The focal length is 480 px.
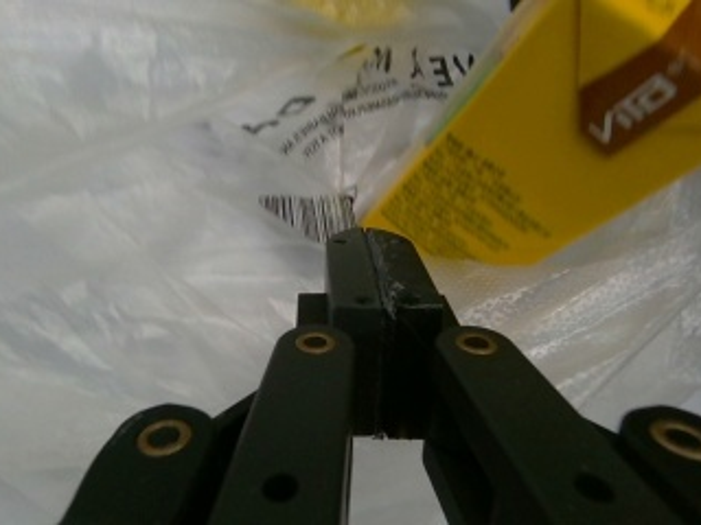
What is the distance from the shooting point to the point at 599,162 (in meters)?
0.096

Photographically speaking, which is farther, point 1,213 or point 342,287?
point 1,213

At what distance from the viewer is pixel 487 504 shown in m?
0.067

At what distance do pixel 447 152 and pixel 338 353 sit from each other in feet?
0.196

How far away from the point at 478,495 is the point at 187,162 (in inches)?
4.97

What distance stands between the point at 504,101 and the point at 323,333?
59 millimetres

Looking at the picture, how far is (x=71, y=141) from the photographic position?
0.137 m

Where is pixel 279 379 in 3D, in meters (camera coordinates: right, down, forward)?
(-0.010, 0.016, 0.065)

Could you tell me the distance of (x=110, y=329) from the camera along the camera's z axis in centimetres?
10.8

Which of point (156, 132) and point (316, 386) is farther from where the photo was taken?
point (156, 132)

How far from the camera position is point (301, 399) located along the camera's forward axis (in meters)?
0.061

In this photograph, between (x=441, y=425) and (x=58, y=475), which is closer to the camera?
(x=441, y=425)

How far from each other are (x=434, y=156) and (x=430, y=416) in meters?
0.060

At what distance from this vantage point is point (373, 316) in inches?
3.15

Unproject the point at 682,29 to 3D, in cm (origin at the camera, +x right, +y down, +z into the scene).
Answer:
(5.4, -3.8, 8.1)

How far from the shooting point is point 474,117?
0.331 ft

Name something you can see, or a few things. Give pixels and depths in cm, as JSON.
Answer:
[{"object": "yellow carton", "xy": [577, 121], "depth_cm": 9.2}]

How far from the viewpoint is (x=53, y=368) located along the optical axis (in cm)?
9.9
